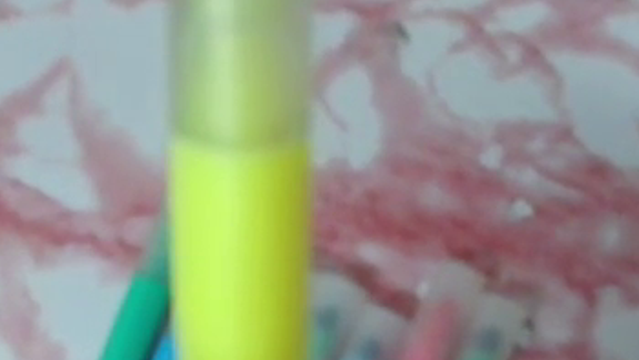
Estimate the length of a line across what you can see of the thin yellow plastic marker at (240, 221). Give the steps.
Real size ≈ 1.4 cm
Edge pixels: (170, 222), (309, 221)
Size in pixels = √((309 - 170)² + (222 - 221)²) = 139 px
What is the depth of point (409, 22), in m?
0.255
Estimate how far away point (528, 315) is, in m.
0.204
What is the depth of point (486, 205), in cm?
22.1
